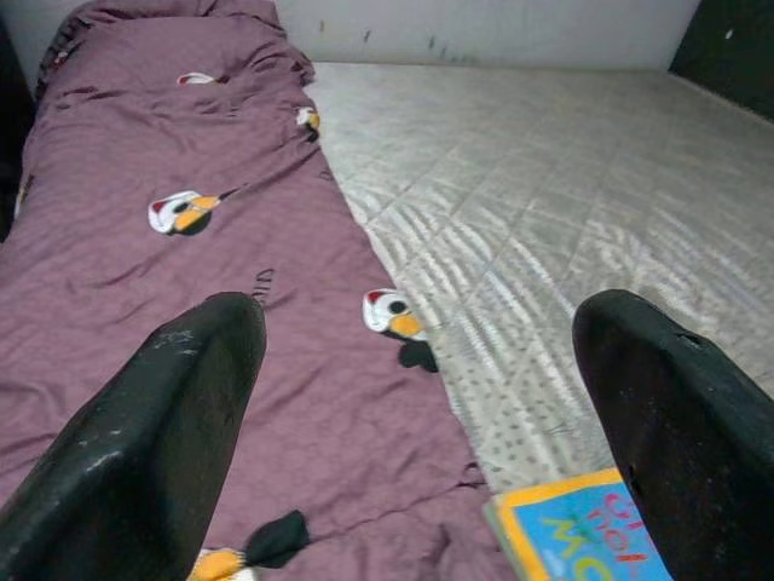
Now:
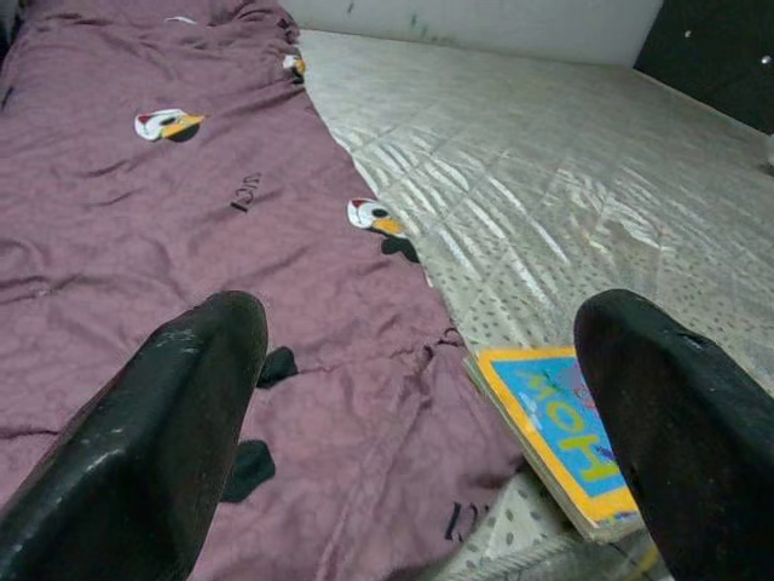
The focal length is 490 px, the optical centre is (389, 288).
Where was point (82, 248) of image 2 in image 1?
[95, 387]
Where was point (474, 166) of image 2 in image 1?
[497, 227]
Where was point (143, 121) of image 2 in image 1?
[156, 210]
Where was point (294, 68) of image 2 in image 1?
[308, 124]
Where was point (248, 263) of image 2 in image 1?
[261, 392]
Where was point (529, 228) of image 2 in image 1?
[556, 306]
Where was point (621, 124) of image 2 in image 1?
[655, 149]
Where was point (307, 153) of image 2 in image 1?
[322, 235]
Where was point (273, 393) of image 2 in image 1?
[285, 575]
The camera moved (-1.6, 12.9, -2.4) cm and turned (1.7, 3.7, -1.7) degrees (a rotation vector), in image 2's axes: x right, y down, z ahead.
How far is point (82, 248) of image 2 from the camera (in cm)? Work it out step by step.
Match in image 1: (95, 387)
Lens distortion: small
With the camera's turn undone = (95, 387) rotated by (-1.7, -3.7, 1.7) degrees = (45, 397)
Parallax in y = 397 − 248 = 149 px
Pixels from centre = 397 − 288 = 109 px
Depth = (focal length × move down − pixels from centre × move ahead) ÷ parallax = (490 × 12.9 − 109 × (-2.4)) ÷ 149 = (6321 − (-261.6)) ÷ 149 = 6582.6 ÷ 149 = 44.2 cm
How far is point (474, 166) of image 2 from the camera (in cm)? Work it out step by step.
Match in image 1: (497, 227)
Lens distortion: small
With the camera's turn undone = (497, 227) rotated by (-1.7, -3.7, 1.7) degrees = (465, 245)
Parallax in y = 245 − 166 = 79 px
Pixels from centre = 245 − 288 = -43 px
Depth = (focal length × move down − pixels from centre × move ahead) ÷ parallax = (490 × 12.9 − (-43) × (-2.4)) ÷ 79 = (6321 − 103.2) ÷ 79 = 6217.8 ÷ 79 = 78.7 cm
